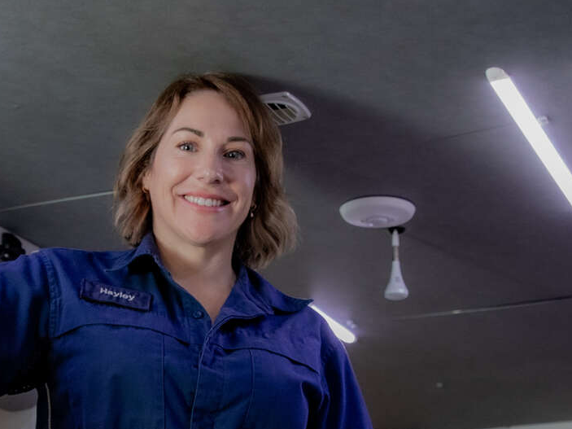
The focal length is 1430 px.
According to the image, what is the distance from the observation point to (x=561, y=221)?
4.59 metres

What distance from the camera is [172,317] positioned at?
74.2 inches

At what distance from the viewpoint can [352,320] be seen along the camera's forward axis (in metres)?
5.83

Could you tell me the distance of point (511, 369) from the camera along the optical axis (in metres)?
6.88

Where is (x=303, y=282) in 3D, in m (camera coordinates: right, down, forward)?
(0.06, 0.25, 5.25)

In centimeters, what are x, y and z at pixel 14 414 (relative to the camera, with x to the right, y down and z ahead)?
(-83, 61, 432)

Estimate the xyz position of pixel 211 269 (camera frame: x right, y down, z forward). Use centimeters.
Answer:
(-11, 8, 206)

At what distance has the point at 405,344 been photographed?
630 cm

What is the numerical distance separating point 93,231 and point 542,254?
61.0 inches

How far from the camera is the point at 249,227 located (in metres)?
2.41

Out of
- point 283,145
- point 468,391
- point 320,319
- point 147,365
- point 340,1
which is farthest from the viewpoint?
point 468,391

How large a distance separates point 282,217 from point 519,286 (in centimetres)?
304

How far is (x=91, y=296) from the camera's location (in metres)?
1.81

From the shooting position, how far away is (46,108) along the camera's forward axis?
3469 millimetres

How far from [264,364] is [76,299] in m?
0.27

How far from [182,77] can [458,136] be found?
1.19 metres

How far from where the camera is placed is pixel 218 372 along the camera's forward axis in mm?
1837

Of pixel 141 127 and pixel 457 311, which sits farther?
pixel 457 311

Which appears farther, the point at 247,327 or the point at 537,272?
the point at 537,272

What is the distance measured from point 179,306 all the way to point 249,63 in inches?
55.1

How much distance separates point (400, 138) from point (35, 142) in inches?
37.8

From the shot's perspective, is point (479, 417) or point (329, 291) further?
point (479, 417)

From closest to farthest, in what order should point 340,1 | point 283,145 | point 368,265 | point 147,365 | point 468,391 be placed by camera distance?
point 147,365, point 340,1, point 283,145, point 368,265, point 468,391
